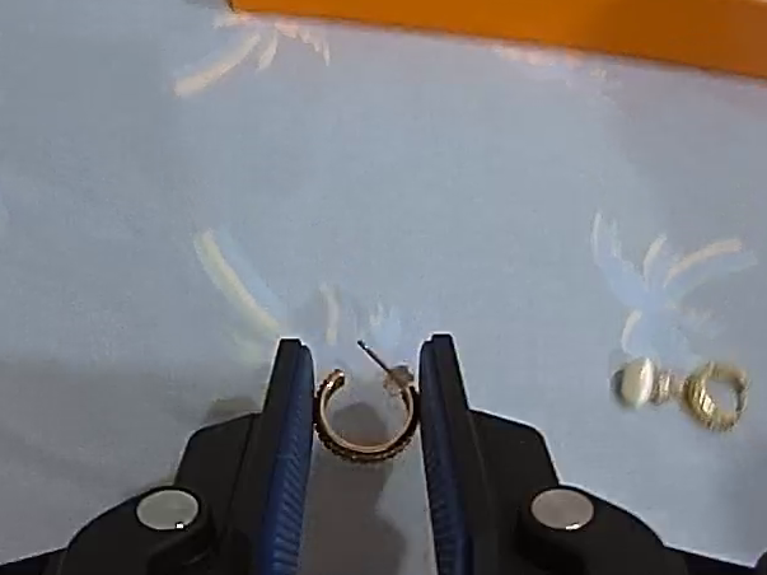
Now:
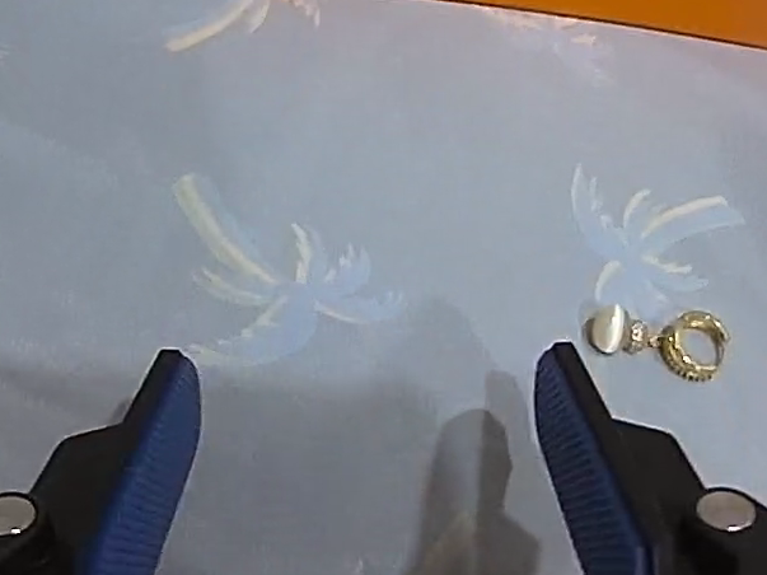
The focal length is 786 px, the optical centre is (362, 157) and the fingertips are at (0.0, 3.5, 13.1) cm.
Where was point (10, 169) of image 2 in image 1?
[19, 225]
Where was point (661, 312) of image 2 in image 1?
[686, 362]
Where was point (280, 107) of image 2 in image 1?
[296, 154]
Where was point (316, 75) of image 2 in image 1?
[330, 118]
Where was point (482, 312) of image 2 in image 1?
[514, 368]
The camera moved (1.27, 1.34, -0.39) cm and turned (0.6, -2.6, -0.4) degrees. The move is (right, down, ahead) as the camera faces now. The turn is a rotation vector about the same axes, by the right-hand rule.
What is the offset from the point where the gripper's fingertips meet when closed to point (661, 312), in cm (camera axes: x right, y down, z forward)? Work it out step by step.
In image 1: (686, 362)
Lens distortion: too large to triangulate
Depth ~ 15.7 cm
Right of the camera ~ 6.4 cm
Down from the camera ~ 3.3 cm
From the fingertips = (right, down, depth) - fingertips = (6.4, 3.3, 15.7) - (0.0, 3.5, 13.1) = (6.4, -0.2, 2.6) cm
Would closing now pinch that exact spot? no
